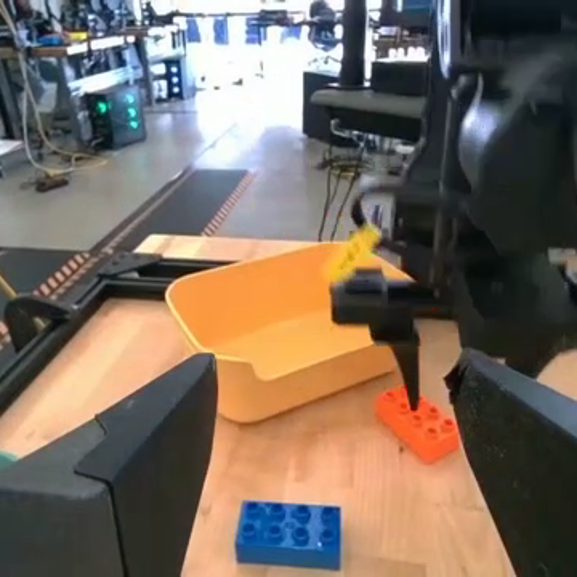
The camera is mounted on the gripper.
Aligning with the small blue studded plastic block. Lateral correction? Vertical correction (centimeters)? -> Jog 0.8 centimetres to the left and 18.9 centimetres down.
How much farther forward along the gripper's axis is the small blue studded plastic block than the fingertips (centimeters)? -> Approximately 15.1 centimetres.
